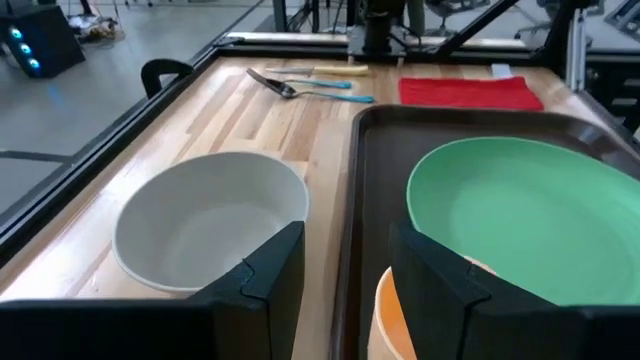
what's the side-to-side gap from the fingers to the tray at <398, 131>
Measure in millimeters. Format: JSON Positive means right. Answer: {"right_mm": 106}
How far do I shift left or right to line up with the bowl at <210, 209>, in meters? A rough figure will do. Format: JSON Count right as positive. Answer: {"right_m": -0.14}
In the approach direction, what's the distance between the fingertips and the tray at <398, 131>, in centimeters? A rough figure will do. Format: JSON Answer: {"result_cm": 40}
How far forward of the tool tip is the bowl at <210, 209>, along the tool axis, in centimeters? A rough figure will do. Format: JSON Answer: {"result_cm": 24}
